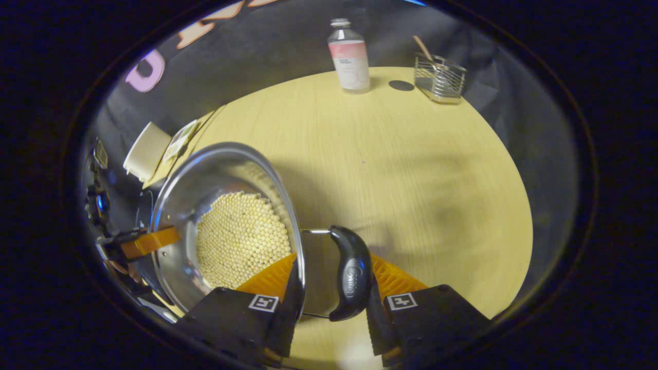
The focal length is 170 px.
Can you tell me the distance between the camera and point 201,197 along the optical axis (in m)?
0.21

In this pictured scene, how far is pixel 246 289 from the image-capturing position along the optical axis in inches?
2.93

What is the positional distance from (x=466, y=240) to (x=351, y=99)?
0.32 m

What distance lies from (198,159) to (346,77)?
0.29m

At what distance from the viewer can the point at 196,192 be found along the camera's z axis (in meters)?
0.20

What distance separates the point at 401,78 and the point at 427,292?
45.0 centimetres

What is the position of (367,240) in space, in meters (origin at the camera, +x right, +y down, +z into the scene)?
(0.041, 0.063, 0.166)

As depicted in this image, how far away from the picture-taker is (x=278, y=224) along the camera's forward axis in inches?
7.37

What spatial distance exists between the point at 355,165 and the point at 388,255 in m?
0.13

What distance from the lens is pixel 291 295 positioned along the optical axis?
0.08 m

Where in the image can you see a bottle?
(349,59)

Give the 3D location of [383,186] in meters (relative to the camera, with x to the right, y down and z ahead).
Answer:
(0.064, -0.004, 0.189)

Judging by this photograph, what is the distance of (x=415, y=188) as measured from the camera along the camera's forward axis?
179 mm

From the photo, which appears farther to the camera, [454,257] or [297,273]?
[454,257]

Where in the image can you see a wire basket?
[439,77]

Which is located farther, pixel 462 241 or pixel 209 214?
pixel 209 214

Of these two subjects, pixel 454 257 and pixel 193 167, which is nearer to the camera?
pixel 454 257

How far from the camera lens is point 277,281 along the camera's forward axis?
8.9cm

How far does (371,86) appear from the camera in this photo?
0.28 meters

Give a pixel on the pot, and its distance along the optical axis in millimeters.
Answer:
(206,180), 193 millimeters
